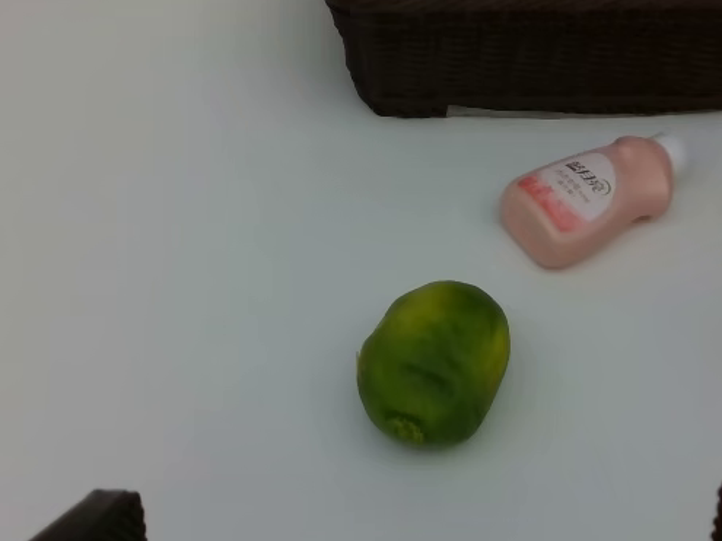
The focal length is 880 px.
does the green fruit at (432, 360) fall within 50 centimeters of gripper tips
yes
